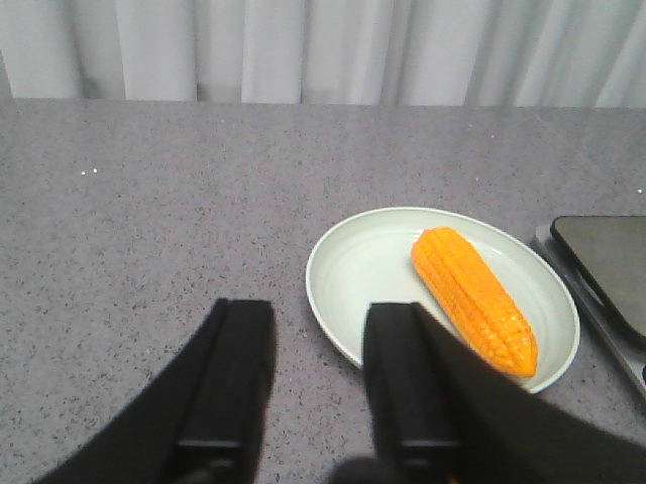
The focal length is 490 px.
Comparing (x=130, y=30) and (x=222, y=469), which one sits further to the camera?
(x=130, y=30)

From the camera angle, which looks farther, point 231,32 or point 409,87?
point 409,87

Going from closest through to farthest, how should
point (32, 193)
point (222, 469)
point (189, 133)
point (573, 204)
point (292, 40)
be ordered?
point (222, 469) → point (32, 193) → point (573, 204) → point (189, 133) → point (292, 40)

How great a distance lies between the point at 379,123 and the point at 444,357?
59.9 centimetres

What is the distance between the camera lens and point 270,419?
303 millimetres

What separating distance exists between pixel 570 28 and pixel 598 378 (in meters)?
0.499

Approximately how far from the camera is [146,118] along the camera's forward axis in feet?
2.040

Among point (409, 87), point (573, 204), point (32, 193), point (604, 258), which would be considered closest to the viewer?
point (604, 258)

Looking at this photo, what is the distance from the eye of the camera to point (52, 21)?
594 millimetres

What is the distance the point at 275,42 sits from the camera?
64.2 centimetres

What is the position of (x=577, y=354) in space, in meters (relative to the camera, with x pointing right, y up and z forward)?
(0.185, -0.098, 0.364)

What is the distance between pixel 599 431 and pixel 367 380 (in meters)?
0.047

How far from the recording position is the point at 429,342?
0.098 m

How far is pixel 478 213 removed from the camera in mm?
505

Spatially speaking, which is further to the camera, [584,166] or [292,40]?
[292,40]

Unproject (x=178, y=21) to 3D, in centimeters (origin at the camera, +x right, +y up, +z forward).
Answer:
(-17.9, 24.3, 61.2)

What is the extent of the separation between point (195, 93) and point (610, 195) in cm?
52.8

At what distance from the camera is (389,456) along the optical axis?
83 millimetres

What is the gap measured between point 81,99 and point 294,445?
55.1 cm

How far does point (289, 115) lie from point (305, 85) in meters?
0.059

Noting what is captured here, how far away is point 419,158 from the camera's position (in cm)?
59.2

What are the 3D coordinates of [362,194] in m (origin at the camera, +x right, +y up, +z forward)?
(0.041, 0.027, 0.518)

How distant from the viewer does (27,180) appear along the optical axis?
1.611 ft
